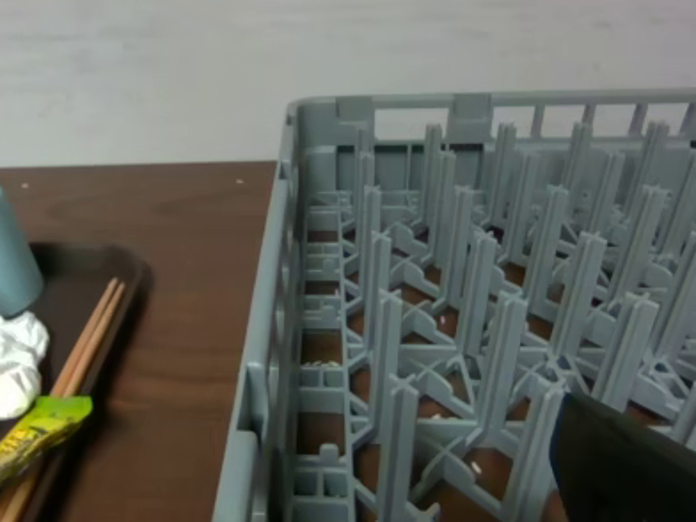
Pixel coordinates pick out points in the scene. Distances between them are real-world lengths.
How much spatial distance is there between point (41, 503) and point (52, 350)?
4.61 inches

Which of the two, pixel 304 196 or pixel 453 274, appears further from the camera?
pixel 304 196

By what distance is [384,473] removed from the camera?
0.793 ft

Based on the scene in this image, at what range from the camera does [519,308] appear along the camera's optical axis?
25.7 centimetres

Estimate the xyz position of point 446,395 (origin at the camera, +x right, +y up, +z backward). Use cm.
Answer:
(4.9, -6.8, -30.9)

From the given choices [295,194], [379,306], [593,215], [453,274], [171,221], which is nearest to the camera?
[379,306]

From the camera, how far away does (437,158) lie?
0.474 metres

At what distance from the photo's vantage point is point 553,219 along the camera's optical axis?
0.370 meters

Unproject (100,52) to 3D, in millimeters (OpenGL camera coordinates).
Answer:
(-245, 207, -532)

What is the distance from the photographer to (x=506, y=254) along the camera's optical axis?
17.85 inches

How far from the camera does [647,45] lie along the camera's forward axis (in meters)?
0.574

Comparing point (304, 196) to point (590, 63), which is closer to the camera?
point (304, 196)

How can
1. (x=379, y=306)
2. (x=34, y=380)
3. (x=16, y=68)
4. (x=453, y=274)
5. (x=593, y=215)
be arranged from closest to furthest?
(x=379, y=306) → (x=34, y=380) → (x=453, y=274) → (x=593, y=215) → (x=16, y=68)

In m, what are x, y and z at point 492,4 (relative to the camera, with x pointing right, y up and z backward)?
(0.131, 0.236, -0.542)

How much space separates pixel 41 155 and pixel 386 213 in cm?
38.7

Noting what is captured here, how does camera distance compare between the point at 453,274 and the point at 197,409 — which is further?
the point at 453,274

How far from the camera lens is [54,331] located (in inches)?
14.22

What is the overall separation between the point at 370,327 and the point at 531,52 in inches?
14.42

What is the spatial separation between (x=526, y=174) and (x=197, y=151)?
0.328m

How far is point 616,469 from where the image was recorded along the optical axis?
0.276ft

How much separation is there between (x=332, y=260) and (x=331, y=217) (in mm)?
57

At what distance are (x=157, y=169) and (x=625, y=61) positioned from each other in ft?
1.544

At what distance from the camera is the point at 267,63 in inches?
21.78
